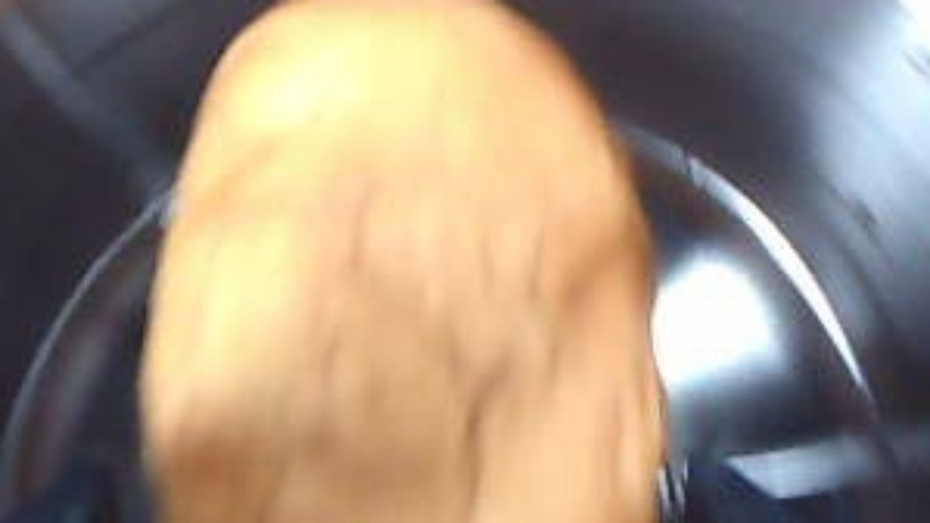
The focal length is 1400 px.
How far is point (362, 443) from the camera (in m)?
0.12
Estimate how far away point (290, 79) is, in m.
0.13
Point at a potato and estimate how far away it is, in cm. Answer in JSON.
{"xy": [409, 415], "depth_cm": 12.4}
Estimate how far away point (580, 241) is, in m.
0.13
